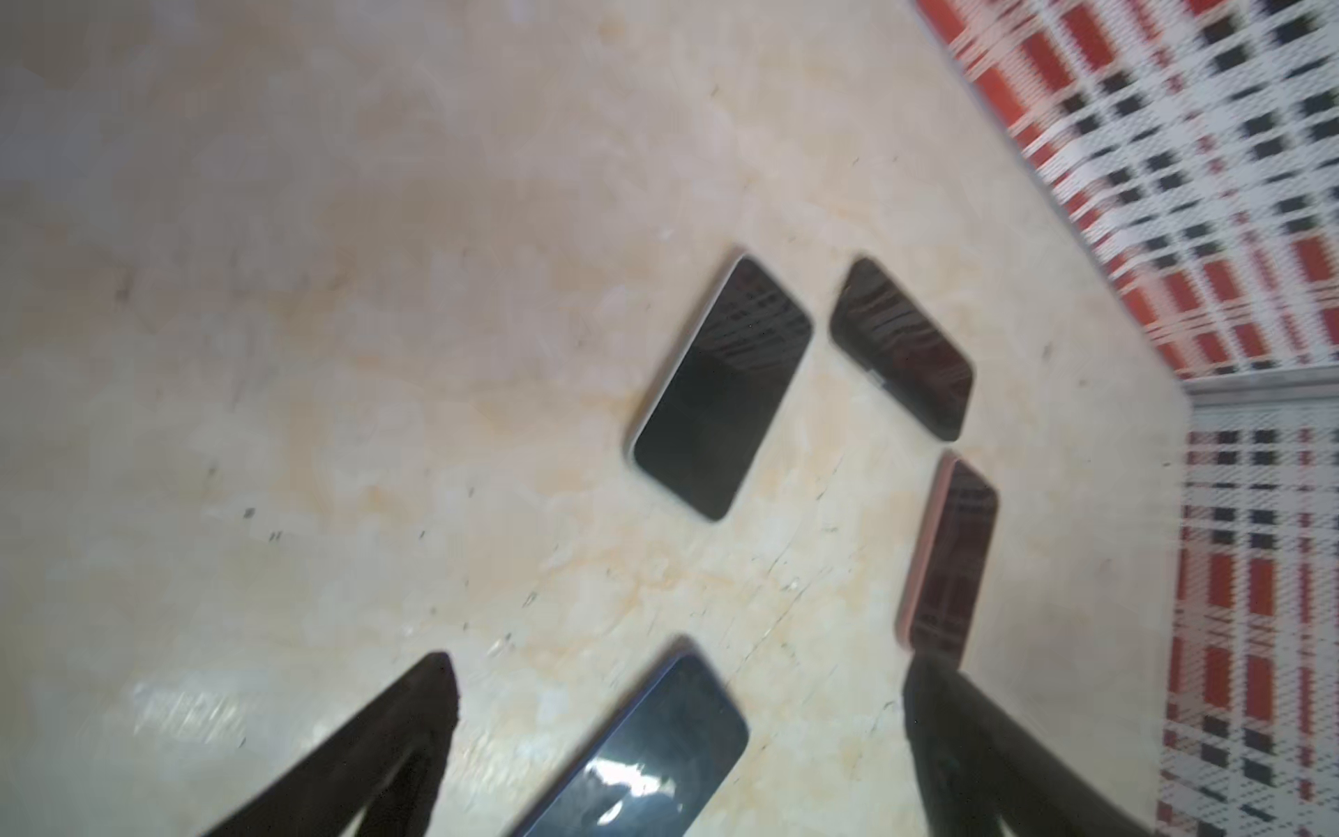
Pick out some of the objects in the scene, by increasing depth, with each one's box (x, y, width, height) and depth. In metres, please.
- smartphone: [513, 650, 236, 187], 0.245 m
- smartphone: [628, 255, 184, 266], 0.270 m
- smartphone: [830, 258, 144, 184], 0.348 m
- smartphone: [896, 451, 103, 216], 0.360 m

